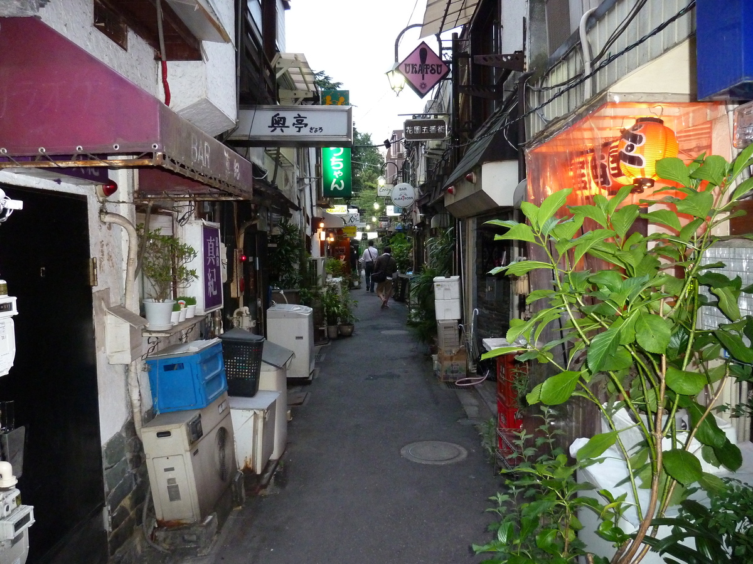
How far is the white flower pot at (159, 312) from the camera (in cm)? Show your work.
Edge pixels: (153, 299), (153, 330)
Actual size ~ 29.0 cm
Size in the image = 330 - 299 = 31 px
Focal length ~ 540 px
Distance = focal length * actual size / size in the image = 540 * 29.0 / 31 = 505.2 cm
